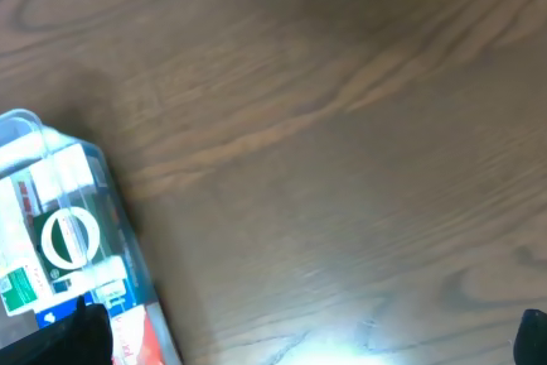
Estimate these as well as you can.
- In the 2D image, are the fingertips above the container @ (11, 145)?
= no
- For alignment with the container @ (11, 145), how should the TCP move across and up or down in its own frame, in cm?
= left 27.9 / down 4.7
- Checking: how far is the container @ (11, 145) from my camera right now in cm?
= 37.4
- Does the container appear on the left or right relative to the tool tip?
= left
